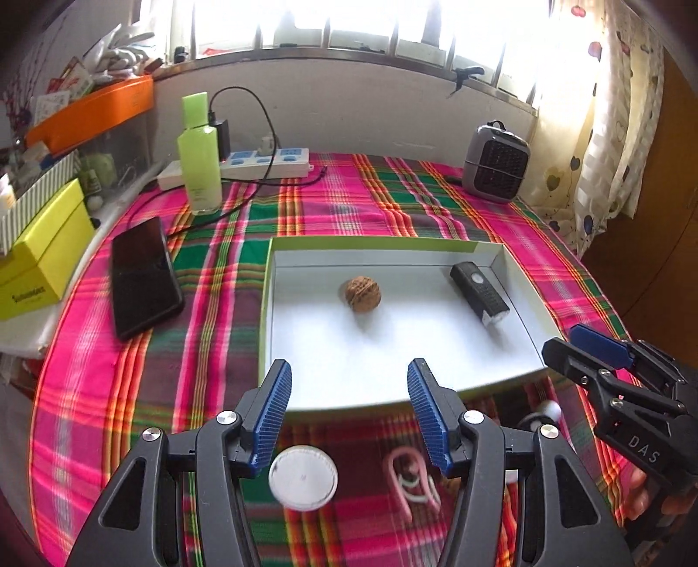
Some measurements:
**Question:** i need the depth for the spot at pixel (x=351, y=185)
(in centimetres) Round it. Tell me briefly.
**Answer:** From where the picture was taken, the spot at pixel (x=351, y=185) is about 37 cm away.

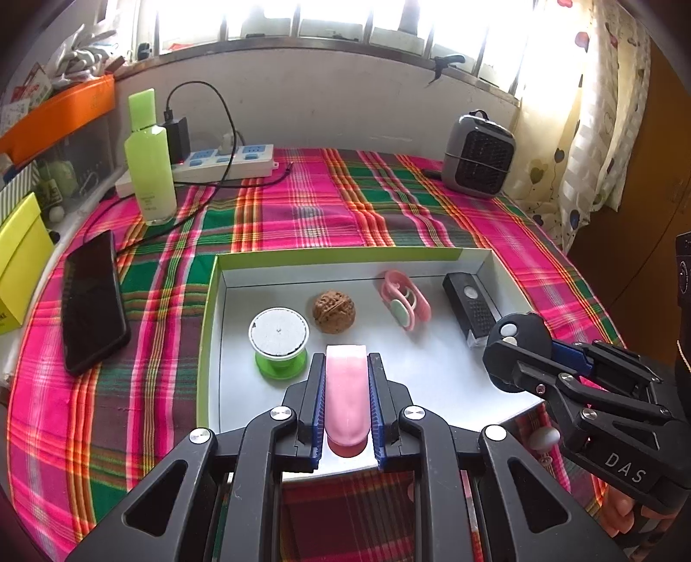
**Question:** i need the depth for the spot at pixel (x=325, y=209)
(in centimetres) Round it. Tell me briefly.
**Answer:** From where the picture was taken, the spot at pixel (x=325, y=209) is about 29 cm away.

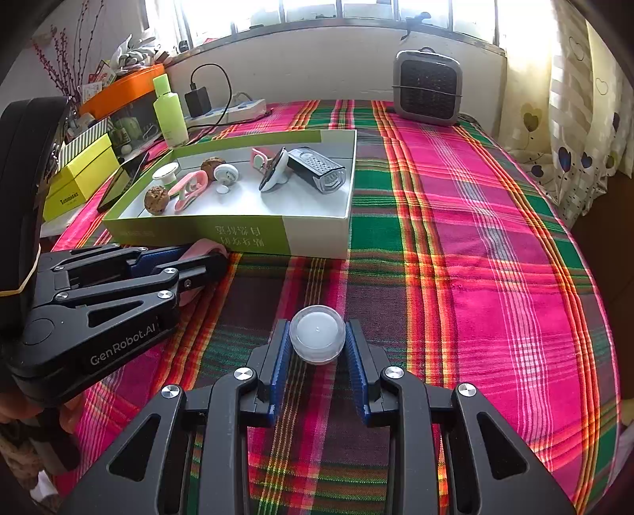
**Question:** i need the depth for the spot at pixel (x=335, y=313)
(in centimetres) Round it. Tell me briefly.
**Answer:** From where the picture was taken, the spot at pixel (x=335, y=313) is about 12 cm away.

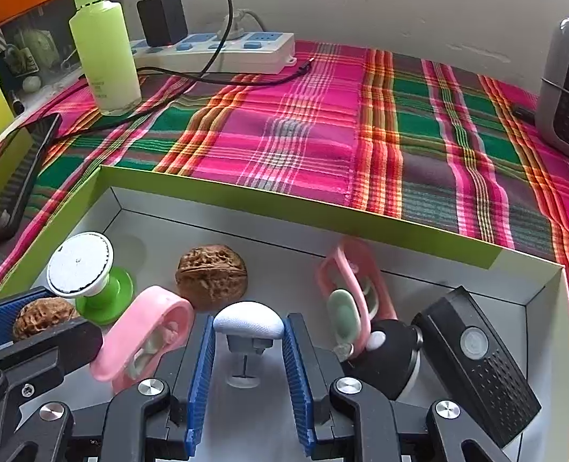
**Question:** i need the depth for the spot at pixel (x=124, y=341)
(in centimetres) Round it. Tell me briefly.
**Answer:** From where the picture was taken, the spot at pixel (x=124, y=341) is about 11 cm away.

